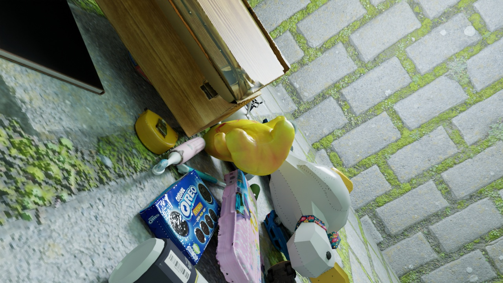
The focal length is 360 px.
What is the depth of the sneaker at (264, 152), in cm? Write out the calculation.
Opposite edges: (225, 137), (294, 137)
Physical size across the view ~ 16.0 cm
Size in pixels = 294 - 225 = 69 px
Distance = focal length * physical size / size in pixels = 360 * 16.0 / 69 = 83.5 cm
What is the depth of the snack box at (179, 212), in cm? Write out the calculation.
Opposite edges: (152, 201), (200, 258)
Physical size across the view ~ 9.6 cm
Size in pixels = sqrt((200 - 152)**2 + (258 - 201)**2) = 75 px
Distance = focal length * physical size / size in pixels = 360 * 9.6 / 75 = 46.1 cm
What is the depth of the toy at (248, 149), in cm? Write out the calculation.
Opposite edges: (204, 150), (292, 143)
Physical size across the view ~ 15.5 cm
Size in pixels = sqrt((292 - 204)**2 + (150 - 143)**2) = 88 px
Distance = focal length * physical size / size in pixels = 360 * 15.5 / 88 = 63.4 cm
